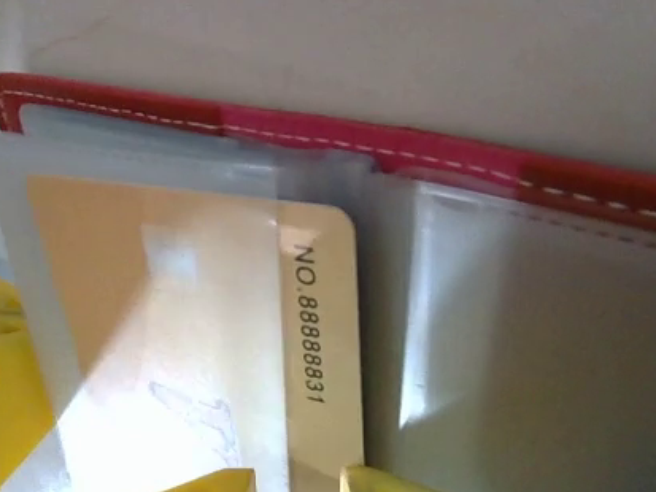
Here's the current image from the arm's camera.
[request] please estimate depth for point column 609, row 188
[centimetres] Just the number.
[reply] 6.3
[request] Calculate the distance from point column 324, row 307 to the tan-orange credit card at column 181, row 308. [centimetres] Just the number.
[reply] 2.5
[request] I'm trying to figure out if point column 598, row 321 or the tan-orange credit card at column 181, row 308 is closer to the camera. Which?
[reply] point column 598, row 321
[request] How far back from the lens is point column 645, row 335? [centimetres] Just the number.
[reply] 6.6
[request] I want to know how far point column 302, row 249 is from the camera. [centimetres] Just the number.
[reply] 7.8
